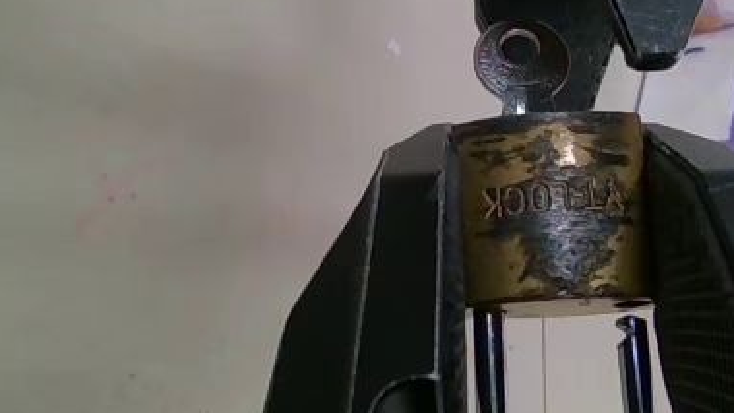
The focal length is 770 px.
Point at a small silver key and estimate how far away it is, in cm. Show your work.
Location: (521, 61)
Edge pixels: (475, 68), (570, 68)
Apparent size = 570 - 475 = 95 px
True size ≈ 1.3 cm
Depth = focal length * true size / apparent size = 770 * 1.3 / 95 = 10.5 cm
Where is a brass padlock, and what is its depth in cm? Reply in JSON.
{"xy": [552, 196], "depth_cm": 8.9}
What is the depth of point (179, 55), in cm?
21.0
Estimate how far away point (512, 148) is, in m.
0.092
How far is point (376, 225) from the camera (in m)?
0.075
